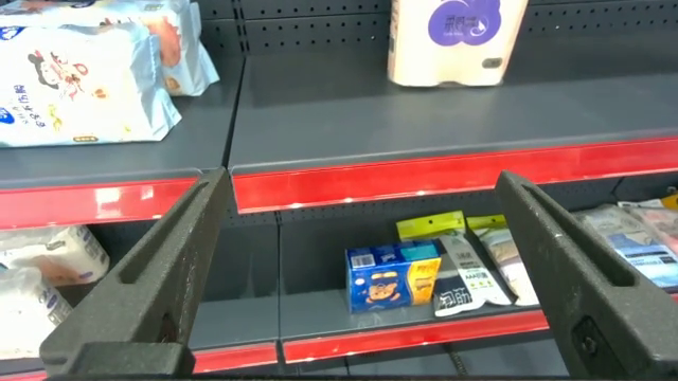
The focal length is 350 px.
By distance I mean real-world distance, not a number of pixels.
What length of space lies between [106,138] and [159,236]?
1.146 ft

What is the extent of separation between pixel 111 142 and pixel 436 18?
39.9cm

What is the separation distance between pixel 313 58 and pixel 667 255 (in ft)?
2.695

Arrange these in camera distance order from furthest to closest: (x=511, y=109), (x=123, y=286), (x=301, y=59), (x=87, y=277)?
(x=87, y=277), (x=301, y=59), (x=511, y=109), (x=123, y=286)

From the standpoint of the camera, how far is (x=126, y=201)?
0.337 metres

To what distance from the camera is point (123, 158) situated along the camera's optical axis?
35.4 cm

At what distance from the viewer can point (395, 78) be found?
1.538ft

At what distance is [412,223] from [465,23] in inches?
18.67

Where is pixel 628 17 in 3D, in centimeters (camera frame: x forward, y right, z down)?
(59.3, 50.5, -31.7)

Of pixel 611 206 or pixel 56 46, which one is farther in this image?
pixel 611 206

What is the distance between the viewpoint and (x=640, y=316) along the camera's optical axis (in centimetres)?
7.0

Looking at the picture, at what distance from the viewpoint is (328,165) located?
13.66 inches

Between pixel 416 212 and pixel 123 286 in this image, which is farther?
pixel 416 212

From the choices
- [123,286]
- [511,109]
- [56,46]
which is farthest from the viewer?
[511,109]

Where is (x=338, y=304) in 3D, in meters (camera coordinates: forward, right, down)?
(0.687, -0.002, 0.213)

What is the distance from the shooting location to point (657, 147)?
38.0 cm

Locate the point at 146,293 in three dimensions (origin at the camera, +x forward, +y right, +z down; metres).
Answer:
(0.074, -0.042, 0.021)

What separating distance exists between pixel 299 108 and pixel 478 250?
21.16 inches

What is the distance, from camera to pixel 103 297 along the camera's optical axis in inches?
2.85

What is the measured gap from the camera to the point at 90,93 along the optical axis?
1.094ft

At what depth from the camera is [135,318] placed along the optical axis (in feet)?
0.225

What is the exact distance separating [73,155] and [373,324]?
1.767 ft
